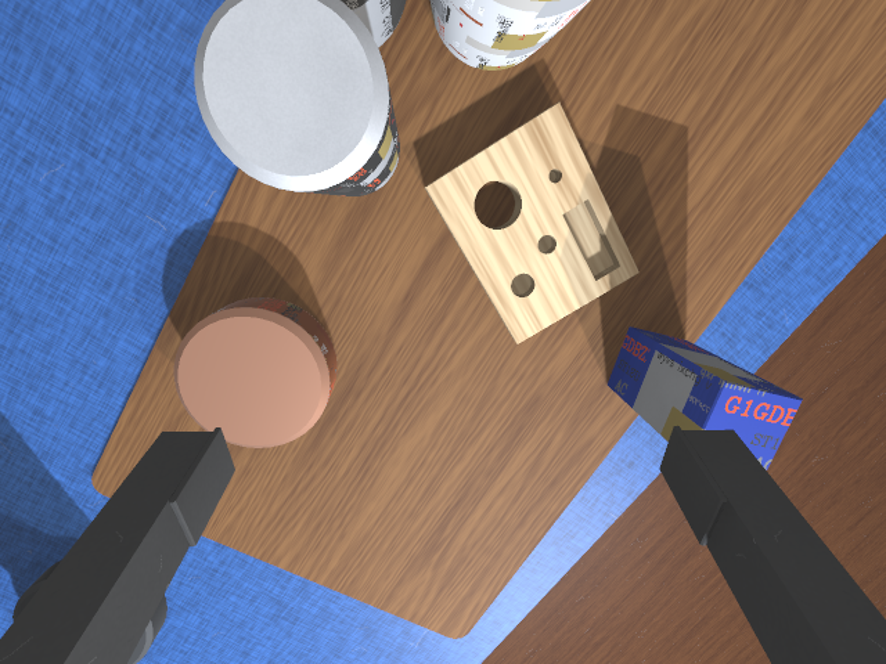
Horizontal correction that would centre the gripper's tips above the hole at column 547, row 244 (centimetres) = 7.5
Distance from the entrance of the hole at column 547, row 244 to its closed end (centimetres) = 0.9
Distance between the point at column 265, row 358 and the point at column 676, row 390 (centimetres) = 21.9
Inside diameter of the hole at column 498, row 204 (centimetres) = 2.7
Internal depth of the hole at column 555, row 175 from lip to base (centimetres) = 1.1
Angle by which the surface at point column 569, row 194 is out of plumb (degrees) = 90
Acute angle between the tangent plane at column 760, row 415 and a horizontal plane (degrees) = 0
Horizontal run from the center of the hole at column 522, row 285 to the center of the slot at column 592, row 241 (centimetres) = 4.6
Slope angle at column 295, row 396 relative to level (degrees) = 0
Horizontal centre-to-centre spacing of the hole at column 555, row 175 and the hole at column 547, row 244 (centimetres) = 3.7
